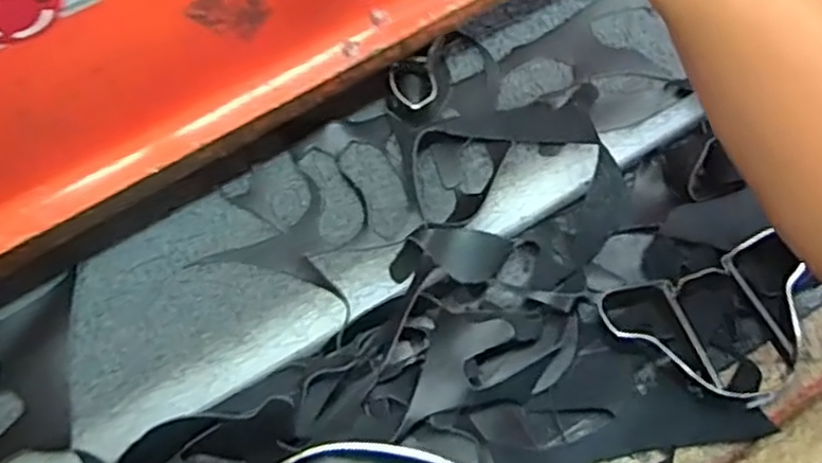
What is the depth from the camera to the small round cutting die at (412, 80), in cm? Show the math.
Opposite edges: (402, 61), (421, 111)
True size parallel to the image plane ≈ 3.8 cm
Size in pixels = sqrt((421 - 402)^2 + (111 - 61)^2) = 53 px
Focal length ≈ 750 px
Distance = focal length * true size / size in pixels = 750 * 3.8 / 53 = 53.8 cm
